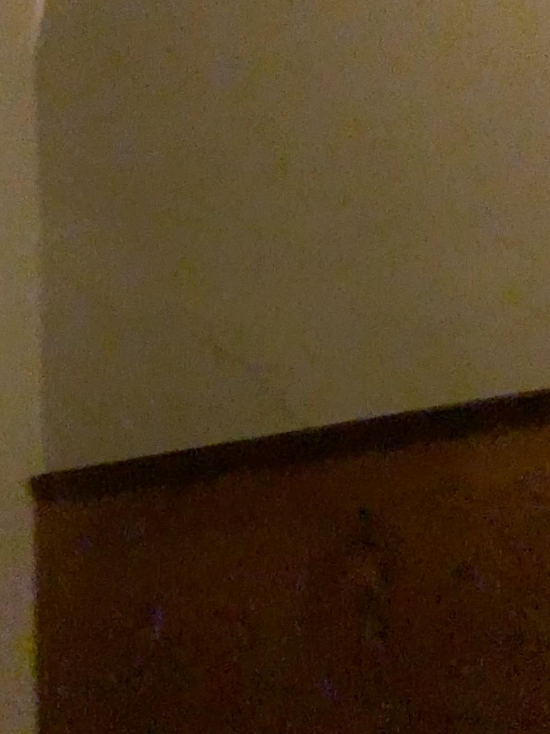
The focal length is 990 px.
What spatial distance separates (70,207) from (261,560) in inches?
41.9

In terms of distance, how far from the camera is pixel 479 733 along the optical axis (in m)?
1.96

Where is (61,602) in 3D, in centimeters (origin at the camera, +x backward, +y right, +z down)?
(-228, -48, 53)

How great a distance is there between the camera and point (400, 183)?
2363mm

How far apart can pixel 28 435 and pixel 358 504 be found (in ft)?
2.65

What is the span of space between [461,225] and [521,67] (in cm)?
43

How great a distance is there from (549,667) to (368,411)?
0.65 metres

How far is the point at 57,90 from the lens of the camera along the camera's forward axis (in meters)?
2.72

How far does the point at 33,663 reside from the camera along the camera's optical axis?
2.24 m

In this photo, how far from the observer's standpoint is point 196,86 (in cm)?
260

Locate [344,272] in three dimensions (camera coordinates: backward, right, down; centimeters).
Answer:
(-234, 17, -22)

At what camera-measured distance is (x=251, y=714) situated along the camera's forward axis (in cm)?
209

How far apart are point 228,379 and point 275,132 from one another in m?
0.65

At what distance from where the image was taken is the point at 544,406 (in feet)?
6.88

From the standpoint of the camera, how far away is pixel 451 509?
2.09 m

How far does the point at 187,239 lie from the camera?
2.48m

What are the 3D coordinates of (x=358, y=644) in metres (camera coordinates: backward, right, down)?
(-2.07, 0.17, 0.57)
